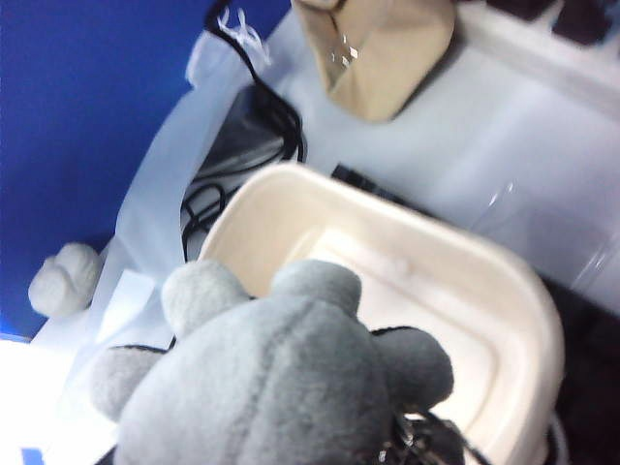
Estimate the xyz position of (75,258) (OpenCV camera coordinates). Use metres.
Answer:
(-0.227, 0.026, 0.417)

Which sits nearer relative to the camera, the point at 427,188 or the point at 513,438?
the point at 513,438

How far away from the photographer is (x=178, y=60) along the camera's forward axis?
0.406 m

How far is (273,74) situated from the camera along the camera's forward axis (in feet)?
1.371

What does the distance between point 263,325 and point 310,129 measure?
0.304 m

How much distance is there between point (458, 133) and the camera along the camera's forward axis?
29.1 centimetres

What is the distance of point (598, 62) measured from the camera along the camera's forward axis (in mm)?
225

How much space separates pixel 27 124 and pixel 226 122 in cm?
16.8

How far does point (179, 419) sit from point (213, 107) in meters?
0.308

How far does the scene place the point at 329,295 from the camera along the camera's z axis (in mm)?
103

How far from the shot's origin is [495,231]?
0.255 meters

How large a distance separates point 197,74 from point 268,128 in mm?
111

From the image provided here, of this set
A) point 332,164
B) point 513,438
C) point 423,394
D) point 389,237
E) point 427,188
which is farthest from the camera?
point 332,164

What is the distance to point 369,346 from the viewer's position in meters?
0.086

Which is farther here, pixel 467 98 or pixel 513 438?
pixel 467 98

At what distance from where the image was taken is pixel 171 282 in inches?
4.31

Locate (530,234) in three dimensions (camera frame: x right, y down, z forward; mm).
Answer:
(118, 2, 244)

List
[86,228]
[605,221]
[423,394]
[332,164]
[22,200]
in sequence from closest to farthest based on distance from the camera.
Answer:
[423,394], [605,221], [332,164], [22,200], [86,228]

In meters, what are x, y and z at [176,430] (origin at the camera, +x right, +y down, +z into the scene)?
(-0.023, 0.033, 0.073)

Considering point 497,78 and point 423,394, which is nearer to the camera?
point 423,394

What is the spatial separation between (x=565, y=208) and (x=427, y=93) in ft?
0.419

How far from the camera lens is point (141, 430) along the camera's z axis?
0.077 metres

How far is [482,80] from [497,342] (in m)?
0.187
